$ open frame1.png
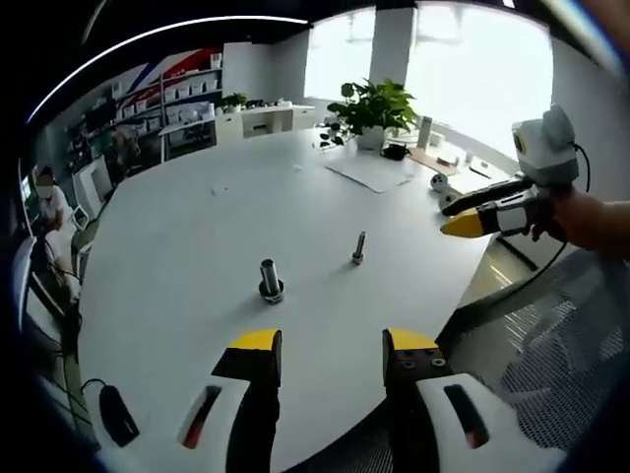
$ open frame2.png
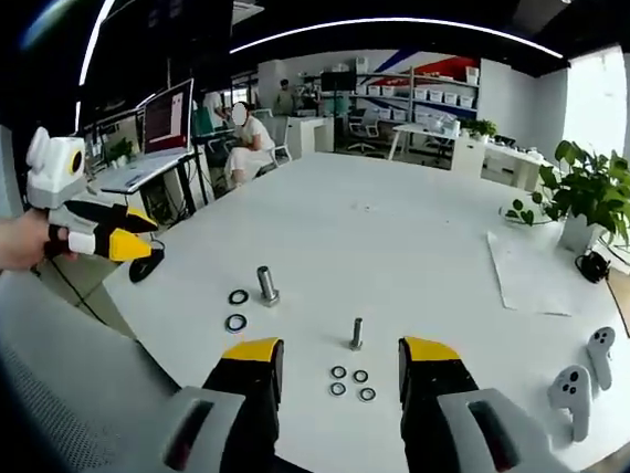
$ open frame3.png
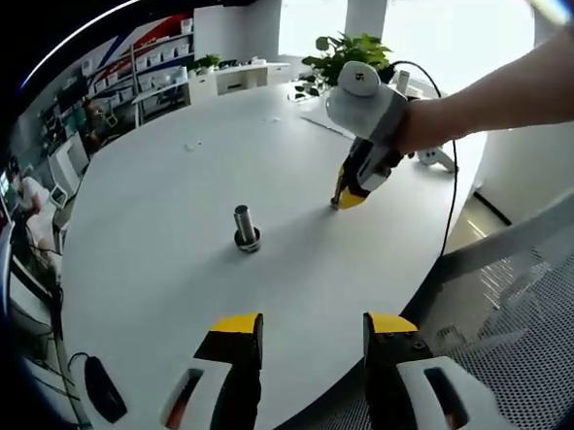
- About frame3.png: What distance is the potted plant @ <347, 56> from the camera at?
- In camera coordinates, the potted plant @ <347, 56> has a depth of 0.657 m.
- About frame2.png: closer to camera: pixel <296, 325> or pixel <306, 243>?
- Comparing how far pixel <296, 325> and pixel <306, 243> are from the camera, the nearer is pixel <296, 325>.
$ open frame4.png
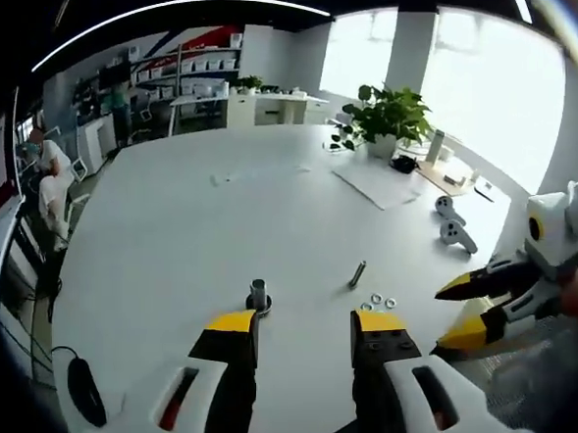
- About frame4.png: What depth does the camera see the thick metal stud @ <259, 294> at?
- In camera coordinates, the thick metal stud @ <259, 294> has a depth of 0.241 m.
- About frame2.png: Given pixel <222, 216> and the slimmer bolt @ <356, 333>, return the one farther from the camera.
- As for pixel <222, 216> and the slimmer bolt @ <356, 333>, the farther away is pixel <222, 216>.
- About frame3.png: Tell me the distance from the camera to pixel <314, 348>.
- The distance from the camera to pixel <314, 348> is 0.188 m.
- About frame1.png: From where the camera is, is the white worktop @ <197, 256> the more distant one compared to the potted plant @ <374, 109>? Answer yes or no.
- No.
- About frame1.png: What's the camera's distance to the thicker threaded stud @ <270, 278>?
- The z-distance from the camera to the thicker threaded stud @ <270, 278> is 0.257 m.
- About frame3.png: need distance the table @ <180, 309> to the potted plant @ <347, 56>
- The estimated distance from the potted plant @ <347, 56> to the table @ <180, 309> is 0.982 m.
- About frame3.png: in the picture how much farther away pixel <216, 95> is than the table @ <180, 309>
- Depth-wise, pixel <216, 95> exceeds the table @ <180, 309> by 2.366 m.
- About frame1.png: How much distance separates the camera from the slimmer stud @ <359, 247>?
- The estimated depth of the slimmer stud @ <359, 247> from the camera is 0.336 m.
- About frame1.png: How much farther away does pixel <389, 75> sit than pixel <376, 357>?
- The distance from the camera to pixel <389, 75> exceeds that to pixel <376, 357> by 1.895 m.
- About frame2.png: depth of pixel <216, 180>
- The camera's distance to pixel <216, 180> comes out to 3.228 m.
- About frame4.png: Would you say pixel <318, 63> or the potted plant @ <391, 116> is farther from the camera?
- Checking pixel <318, 63> against the potted plant @ <391, 116>, the farther from the camera turns out to be pixel <318, 63>.
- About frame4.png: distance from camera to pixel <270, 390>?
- In camera coordinates, pixel <270, 390> has a depth of 0.185 m.
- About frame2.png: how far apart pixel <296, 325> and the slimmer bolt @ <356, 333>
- The actual distance between pixel <296, 325> and the slimmer bolt @ <356, 333> is close to 0.097 m.
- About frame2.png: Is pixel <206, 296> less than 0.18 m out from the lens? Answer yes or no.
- No.
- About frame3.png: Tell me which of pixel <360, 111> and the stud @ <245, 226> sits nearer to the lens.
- The nearer to the camera, of pixel <360, 111> and the stud @ <245, 226>, is pixel <360, 111>.
